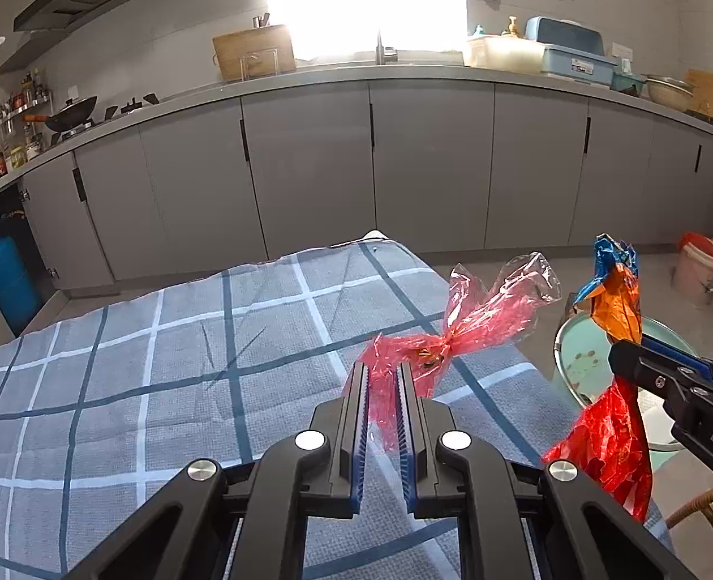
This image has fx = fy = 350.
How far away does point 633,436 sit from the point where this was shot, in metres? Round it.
Around 0.11 m
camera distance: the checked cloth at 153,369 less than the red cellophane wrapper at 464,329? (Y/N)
N
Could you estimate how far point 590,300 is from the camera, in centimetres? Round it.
Around 16 cm
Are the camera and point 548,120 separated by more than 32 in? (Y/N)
Y
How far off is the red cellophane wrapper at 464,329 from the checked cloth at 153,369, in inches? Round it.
Around 13 in
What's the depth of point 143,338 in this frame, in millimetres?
Around 384 mm
